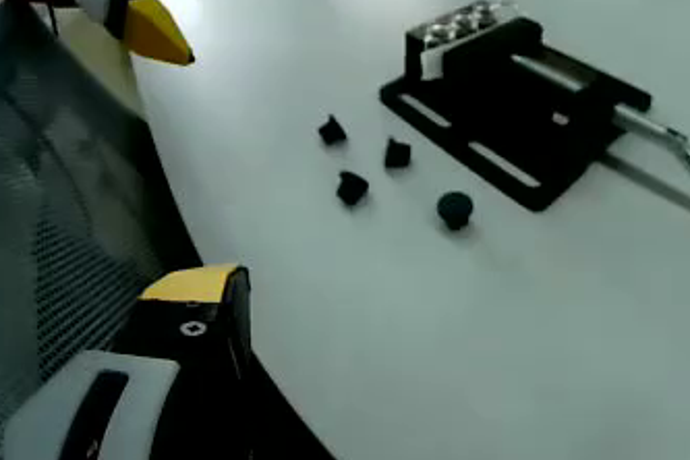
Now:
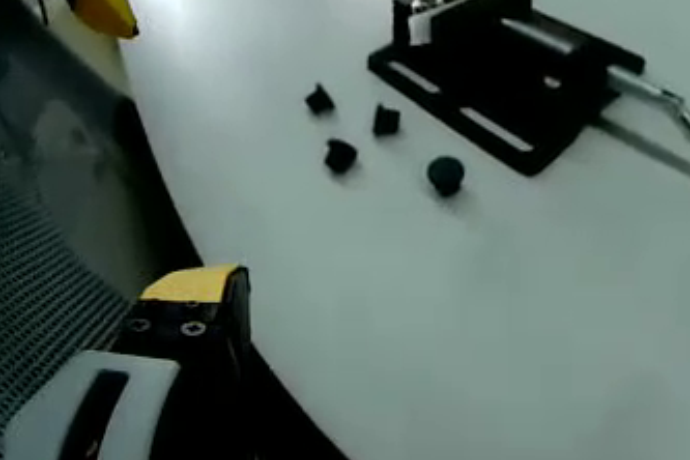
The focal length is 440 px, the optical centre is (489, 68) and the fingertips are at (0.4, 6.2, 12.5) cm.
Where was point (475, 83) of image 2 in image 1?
[485, 119]
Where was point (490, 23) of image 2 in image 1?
[500, 60]
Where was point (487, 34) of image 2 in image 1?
[498, 70]
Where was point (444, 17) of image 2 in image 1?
[456, 53]
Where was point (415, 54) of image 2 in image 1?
[426, 88]
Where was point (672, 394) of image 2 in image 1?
[669, 418]
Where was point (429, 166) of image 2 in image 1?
[439, 200]
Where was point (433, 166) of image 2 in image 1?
[443, 200]
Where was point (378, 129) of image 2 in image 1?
[389, 162]
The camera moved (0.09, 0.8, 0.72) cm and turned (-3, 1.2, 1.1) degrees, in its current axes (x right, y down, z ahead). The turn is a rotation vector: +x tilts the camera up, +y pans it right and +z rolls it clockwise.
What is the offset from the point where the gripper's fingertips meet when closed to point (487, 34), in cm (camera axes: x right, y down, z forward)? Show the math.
In image 1: (498, 70)
Lens distortion: small
Without the rotation = (498, 70) rotated by (3, -1.2, -1.1) degrees = (489, 47)
Parallax in y = 47 - 34 = 13 px
Pixels from centre = 47 - 68 = -21 px
Depth = (focal length * move down - pixels from centre * move ahead) / parallax = (440 * 0.8 - (-21) * 0.72) / 13 = (352 - (-15.12)) / 13 = 367.12 / 13 = 28.2 cm
Right of the camera = (x - centre x) * depth / focal length = (487 - 489) * 28.2 / 440 = -0.1 cm
Down from the camera = (y - centre y) * depth / focal length = (34 - 68) * 28.2 / 440 = -2.2 cm
Offset = (right, down, depth) - fingertips = (-0.1, -2.2, 28.2) - (0.4, 6.2, 12.5) = (-0.5, -8.4, 15.7) cm
If I closed now, would that point be between the fingertips? no
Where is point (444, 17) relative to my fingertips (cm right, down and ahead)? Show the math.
In image 1: (456, 53)
Lens distortion: small
Without the rotation = (456, 53) rotated by (3, -1.2, -1.1) degrees = (446, 31)
Parallax in y = 31 - 17 = 14 px
Pixels from centre = 31 - 68 = -37 px
Depth = (focal length * move down - pixels from centre * move ahead) / parallax = (440 * 0.8 - (-37) * 0.72) / 14 = (352 - (-26.64)) / 14 = 378.64 / 14 = 27.0 cm
Right of the camera = (x - centre x) * depth / focal length = (444 - 489) * 27.0 / 440 = -2.8 cm
Down from the camera = (y - centre y) * depth / focal length = (17 - 68) * 27.0 / 440 = -3.1 cm
Offset = (right, down, depth) - fingertips = (-2.8, -3.1, 27.0) - (0.4, 6.2, 12.5) = (-3.2, -9.3, 14.5) cm
If I closed now, would that point be between the fingertips? no
